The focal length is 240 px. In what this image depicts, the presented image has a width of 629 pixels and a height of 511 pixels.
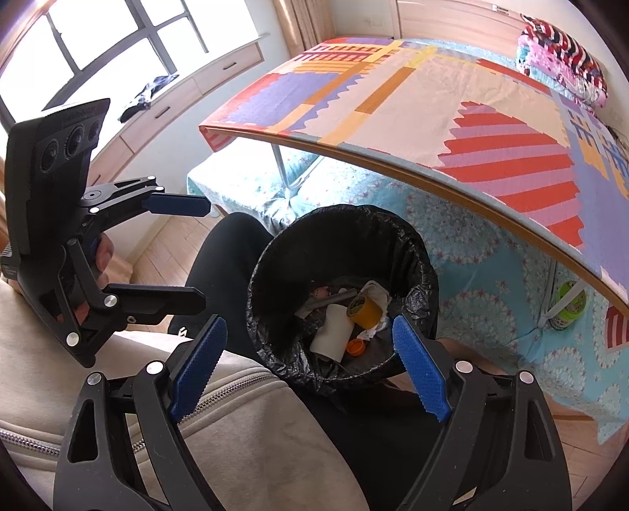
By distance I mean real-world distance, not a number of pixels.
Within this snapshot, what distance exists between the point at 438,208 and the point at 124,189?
522 mm

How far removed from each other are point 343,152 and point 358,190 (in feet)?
1.019

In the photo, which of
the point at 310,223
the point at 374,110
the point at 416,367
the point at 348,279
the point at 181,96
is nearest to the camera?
the point at 416,367

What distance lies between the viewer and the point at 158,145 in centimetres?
109.7

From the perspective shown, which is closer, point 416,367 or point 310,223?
point 416,367

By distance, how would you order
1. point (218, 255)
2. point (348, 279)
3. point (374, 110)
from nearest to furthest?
point (374, 110) → point (218, 255) → point (348, 279)

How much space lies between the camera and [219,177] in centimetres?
72.1

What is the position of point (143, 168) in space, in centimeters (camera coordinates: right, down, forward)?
(-100.8, -52.2, 109.2)

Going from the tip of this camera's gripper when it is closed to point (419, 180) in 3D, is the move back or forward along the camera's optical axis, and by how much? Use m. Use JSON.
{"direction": "forward", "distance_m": 0.070}

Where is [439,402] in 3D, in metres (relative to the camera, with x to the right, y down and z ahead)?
(0.041, 0.048, 0.061)

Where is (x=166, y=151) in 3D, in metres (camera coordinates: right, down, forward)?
(-0.893, -0.638, 1.156)

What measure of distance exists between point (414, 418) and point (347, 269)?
0.901 feet

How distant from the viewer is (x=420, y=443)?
0.204 meters

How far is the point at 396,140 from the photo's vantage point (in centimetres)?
22.4

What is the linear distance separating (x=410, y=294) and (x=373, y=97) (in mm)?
267

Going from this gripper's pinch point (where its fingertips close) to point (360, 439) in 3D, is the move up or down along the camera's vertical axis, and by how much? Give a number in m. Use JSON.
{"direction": "down", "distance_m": 0.183}

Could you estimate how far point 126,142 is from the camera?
0.923 m

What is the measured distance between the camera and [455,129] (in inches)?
8.49

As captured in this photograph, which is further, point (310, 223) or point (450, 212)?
point (450, 212)

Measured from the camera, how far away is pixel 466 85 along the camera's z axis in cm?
25.5

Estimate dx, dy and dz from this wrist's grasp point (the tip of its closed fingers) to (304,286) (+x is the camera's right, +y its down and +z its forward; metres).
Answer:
(-0.019, 0.017, 0.306)

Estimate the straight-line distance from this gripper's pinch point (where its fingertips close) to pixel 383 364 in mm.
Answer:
157

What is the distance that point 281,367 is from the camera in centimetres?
27.0

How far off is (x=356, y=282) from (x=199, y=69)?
1.546 m

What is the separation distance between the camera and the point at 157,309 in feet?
0.316

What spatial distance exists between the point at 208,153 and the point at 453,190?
1587 millimetres
